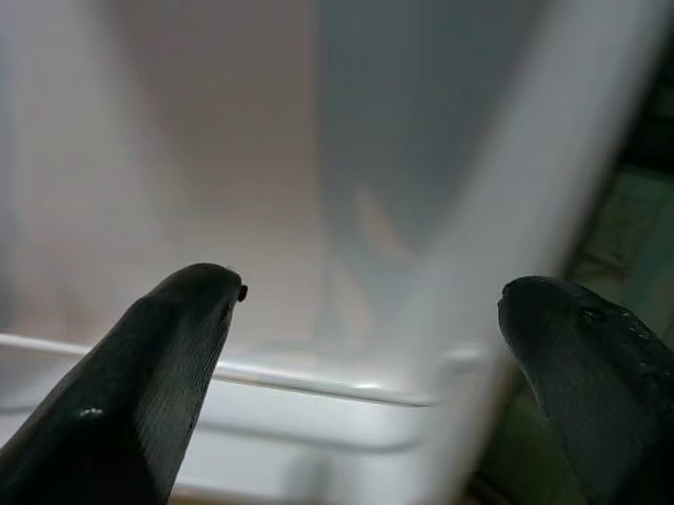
Input: what is distance of the spot at (x=592, y=382) to the camera
Measure in millimetres. Roughly is fine.
Output: 70
Input: need distance the spot at (x=178, y=395) to the spot at (x=192, y=316)
Measure in millimetres. Roughly is fine.
Output: 13
Input: Estimate the true distance between the spot at (x=113, y=372) and the spot at (x=594, y=400). Measure in millimetres. Roughly is fine.
Output: 75
Input: What's the camera depth reading for the spot at (x=113, y=372)? Measure in millimetres. Roughly is fine.
Output: 60
